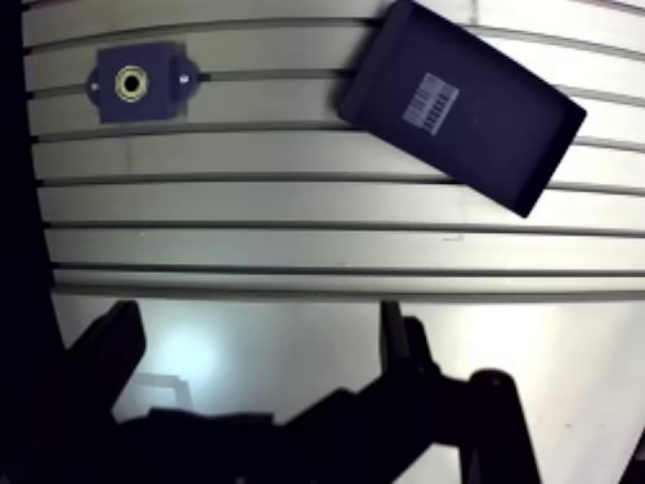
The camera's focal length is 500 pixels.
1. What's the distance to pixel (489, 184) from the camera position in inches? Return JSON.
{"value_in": 18.4}
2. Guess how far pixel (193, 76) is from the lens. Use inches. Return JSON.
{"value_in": 17.3}
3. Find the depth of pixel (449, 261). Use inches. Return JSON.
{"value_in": 19.9}
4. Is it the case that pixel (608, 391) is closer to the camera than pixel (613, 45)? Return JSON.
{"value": false}
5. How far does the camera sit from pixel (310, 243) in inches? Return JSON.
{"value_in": 19.9}
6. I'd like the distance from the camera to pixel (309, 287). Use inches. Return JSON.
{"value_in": 20.6}
